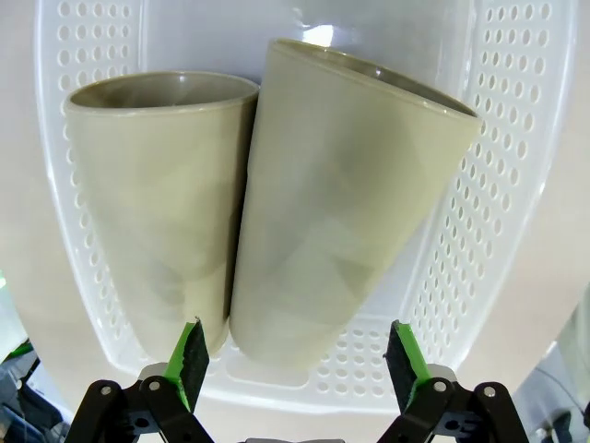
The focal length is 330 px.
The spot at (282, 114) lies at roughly 4.0 inches from the camera.
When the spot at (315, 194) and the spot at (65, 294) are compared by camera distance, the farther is the spot at (65, 294).
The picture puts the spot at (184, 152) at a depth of 4.1 inches.
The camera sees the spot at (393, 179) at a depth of 3.8 inches.
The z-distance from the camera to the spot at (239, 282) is 6.2 inches.
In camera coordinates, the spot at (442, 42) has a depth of 5.8 inches.
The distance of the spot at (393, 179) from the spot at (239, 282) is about 3.6 inches.
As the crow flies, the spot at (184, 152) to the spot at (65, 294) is 10.5 inches.
